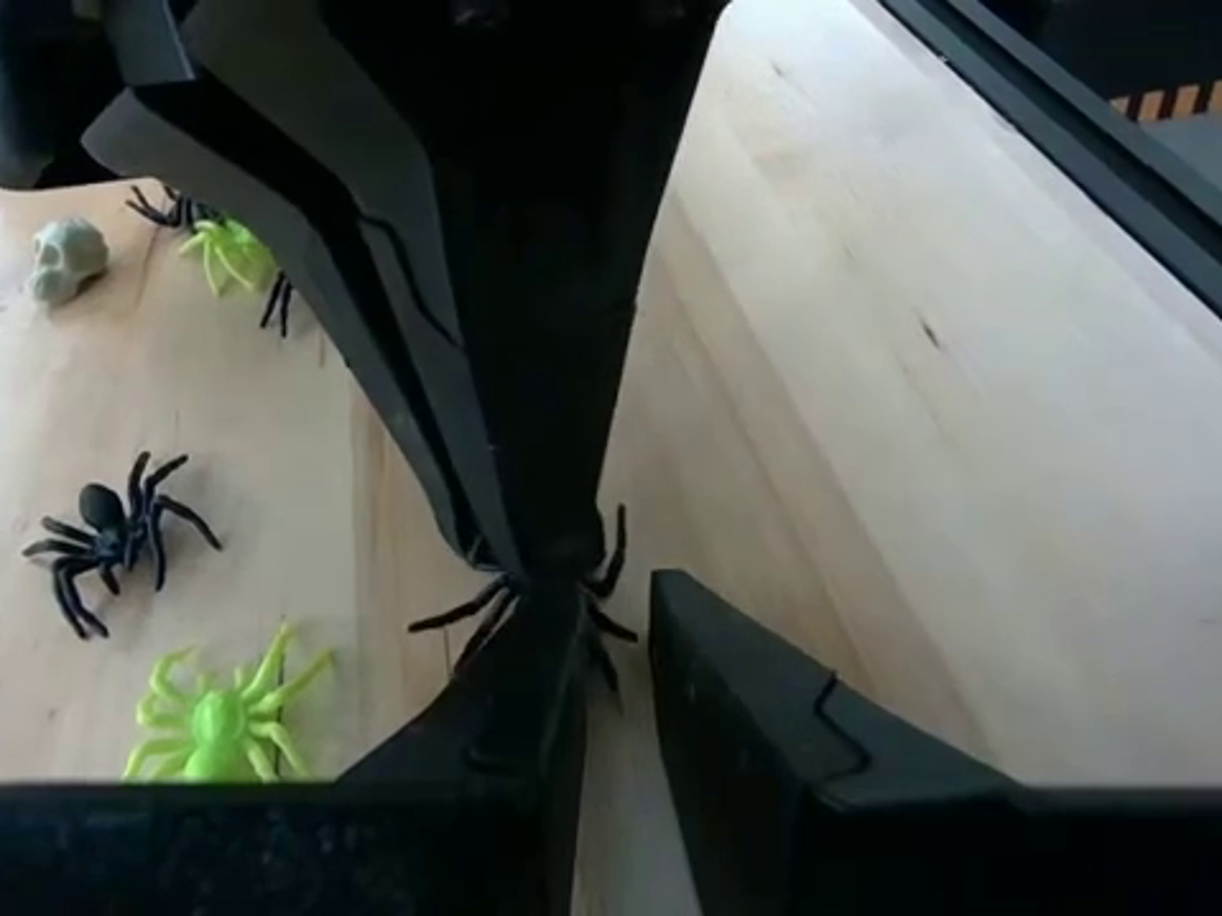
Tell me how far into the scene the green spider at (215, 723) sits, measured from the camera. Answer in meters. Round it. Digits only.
0.11

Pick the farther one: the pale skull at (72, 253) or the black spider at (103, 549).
pale skull

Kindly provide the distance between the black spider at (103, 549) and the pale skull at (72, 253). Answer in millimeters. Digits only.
81

